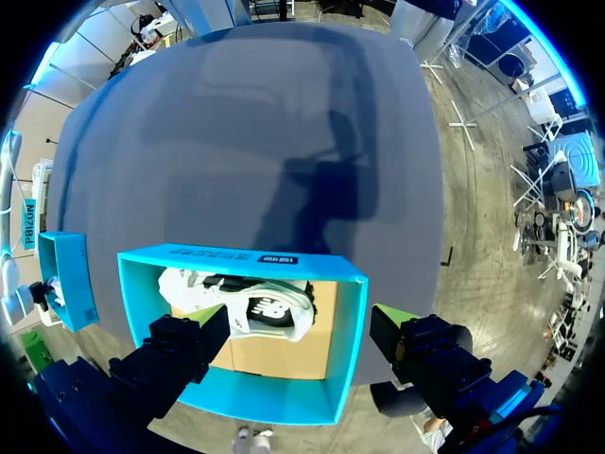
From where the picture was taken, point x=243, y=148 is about three hundred forty-nine millimetres away.
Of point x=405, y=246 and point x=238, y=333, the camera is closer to point x=238, y=333.
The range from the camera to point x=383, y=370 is three hundred sixty-eight millimetres.
